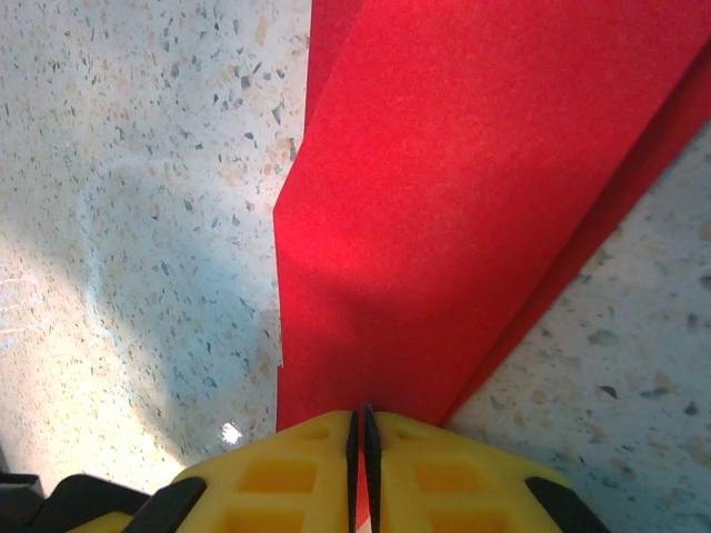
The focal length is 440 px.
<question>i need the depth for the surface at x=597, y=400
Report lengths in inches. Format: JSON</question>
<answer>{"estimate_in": 2.6}</answer>
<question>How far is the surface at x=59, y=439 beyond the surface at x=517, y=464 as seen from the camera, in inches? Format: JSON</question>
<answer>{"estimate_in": 7.4}</answer>
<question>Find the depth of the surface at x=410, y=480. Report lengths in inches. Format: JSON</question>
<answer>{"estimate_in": 2.5}</answer>
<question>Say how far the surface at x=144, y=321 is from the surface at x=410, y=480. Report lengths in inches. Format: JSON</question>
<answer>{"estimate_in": 4.9}</answer>
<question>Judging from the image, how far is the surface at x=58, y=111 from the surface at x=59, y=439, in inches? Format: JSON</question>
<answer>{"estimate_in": 7.7}</answer>
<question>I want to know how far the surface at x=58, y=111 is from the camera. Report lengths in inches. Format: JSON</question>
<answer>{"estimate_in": 6.4}</answer>
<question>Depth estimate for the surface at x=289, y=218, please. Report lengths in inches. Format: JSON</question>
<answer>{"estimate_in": 3.6}</answer>
